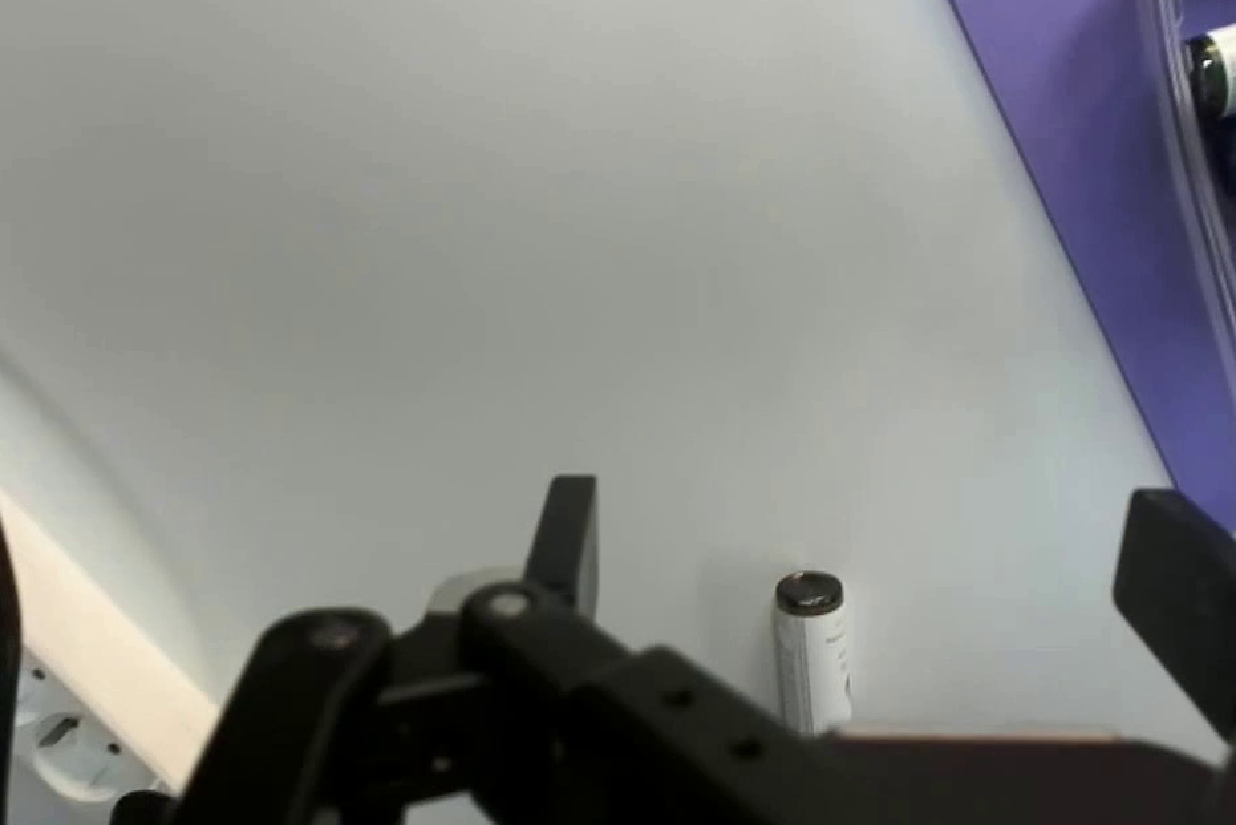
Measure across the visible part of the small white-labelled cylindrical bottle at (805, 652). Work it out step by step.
True size ≈ 2.7 cm
Endpoints: (774, 654), (850, 650)
Size in pixels = √((850 - 774)² + (654 - 650)²) = 76 px
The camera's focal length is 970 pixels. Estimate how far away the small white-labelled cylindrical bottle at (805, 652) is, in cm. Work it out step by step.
Depth = focal length × true size / size in pixels = 970 × 2.7 / 76 = 34.5 cm
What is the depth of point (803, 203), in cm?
31.3
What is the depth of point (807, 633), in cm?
33.0
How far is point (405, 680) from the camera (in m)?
0.110
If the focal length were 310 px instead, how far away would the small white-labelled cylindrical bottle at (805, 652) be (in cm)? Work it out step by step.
Depth = focal length × true size / size in pixels = 310 × 2.7 / 76 = 11.0 cm
